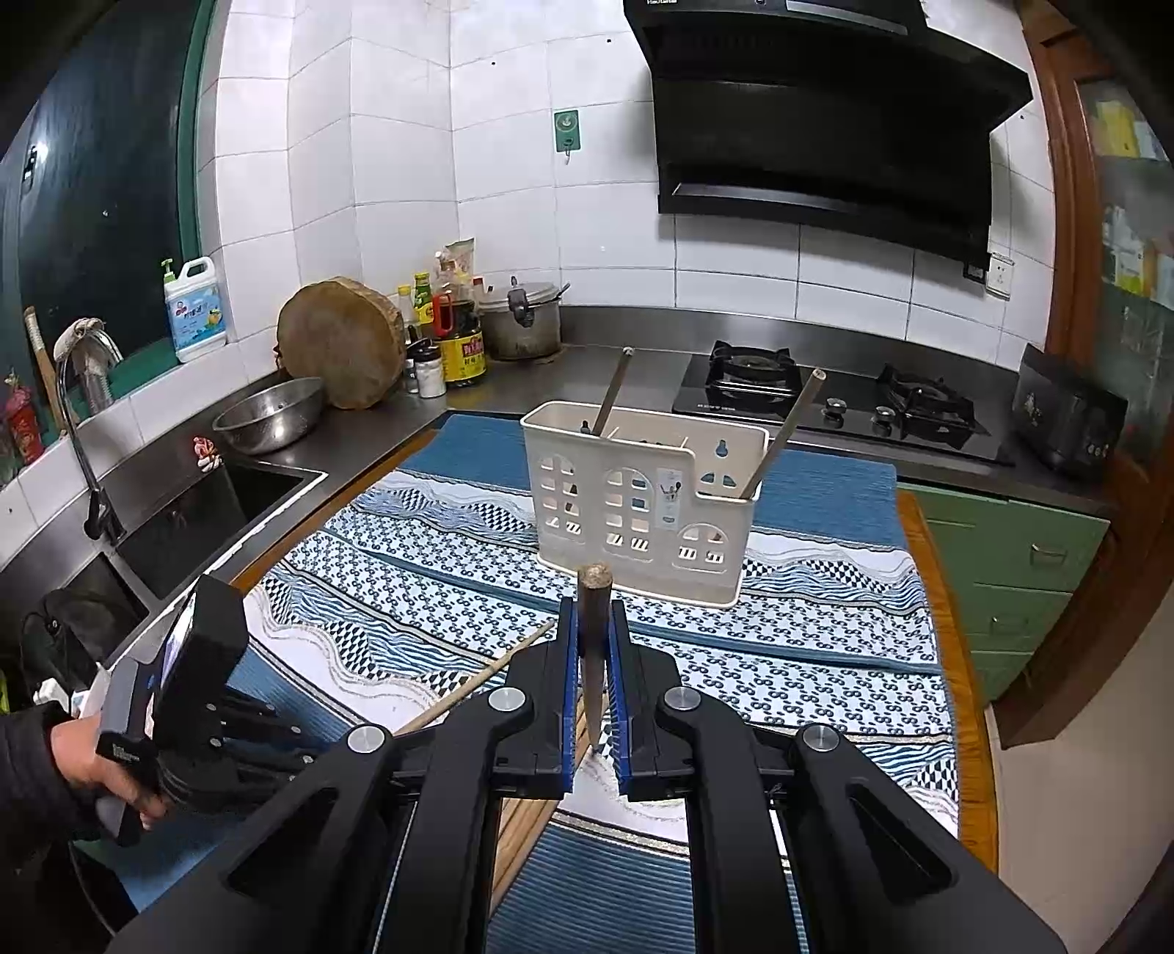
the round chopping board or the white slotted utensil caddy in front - the white slotted utensil caddy
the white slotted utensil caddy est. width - 18.5 centimeters
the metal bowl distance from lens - 71.8 centimeters
